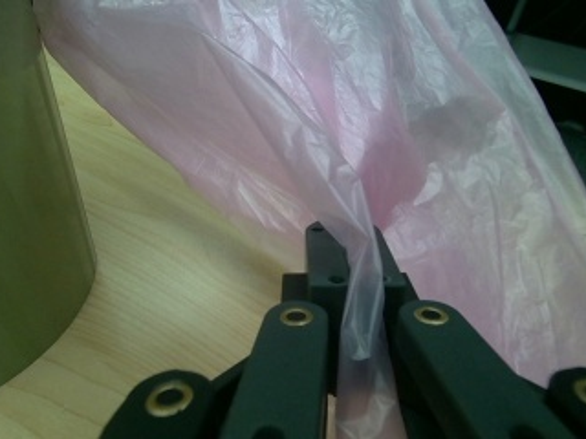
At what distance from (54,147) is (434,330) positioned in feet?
0.59

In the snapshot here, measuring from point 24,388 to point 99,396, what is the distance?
0.122ft

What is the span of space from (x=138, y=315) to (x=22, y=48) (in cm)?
15.1

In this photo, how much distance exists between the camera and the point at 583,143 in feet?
5.44

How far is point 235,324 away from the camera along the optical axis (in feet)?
0.77

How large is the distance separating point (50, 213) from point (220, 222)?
122 mm

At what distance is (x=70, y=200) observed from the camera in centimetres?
20.2

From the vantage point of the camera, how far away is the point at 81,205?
222 millimetres

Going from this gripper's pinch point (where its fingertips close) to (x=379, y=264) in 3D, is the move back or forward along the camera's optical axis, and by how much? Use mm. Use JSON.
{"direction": "back", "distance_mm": 27}

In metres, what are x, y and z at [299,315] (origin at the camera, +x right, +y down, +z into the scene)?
(0.001, 0.017, 0.072)

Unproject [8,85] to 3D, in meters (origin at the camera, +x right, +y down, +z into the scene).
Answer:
(-0.101, -0.048, 0.143)

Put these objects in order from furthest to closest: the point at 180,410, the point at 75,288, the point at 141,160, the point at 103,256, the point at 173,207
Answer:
the point at 141,160 > the point at 173,207 > the point at 103,256 > the point at 75,288 > the point at 180,410

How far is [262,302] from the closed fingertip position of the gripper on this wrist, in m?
0.14

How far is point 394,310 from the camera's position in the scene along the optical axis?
0.08 m

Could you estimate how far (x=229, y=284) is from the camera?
0.834ft

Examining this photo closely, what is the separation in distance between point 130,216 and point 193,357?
12.4cm

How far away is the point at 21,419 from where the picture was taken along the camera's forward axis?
0.624 ft

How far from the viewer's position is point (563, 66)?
151.6 cm

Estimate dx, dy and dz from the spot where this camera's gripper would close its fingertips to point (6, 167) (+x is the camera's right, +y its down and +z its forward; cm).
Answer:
(-12.1, -2.6, 4.1)

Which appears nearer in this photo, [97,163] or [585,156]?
[97,163]

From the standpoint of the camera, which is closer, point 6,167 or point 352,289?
point 352,289

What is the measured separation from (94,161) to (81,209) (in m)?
0.13

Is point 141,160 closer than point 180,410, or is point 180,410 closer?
point 180,410

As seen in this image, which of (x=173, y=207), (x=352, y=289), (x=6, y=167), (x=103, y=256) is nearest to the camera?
(x=352, y=289)

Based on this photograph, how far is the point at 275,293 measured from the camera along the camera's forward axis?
0.819 feet

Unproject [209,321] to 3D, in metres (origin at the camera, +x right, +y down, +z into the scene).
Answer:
(-0.048, 0.059, 0.234)

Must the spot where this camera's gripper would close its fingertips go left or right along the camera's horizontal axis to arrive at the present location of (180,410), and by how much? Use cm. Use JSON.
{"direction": "left", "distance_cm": 2.7}
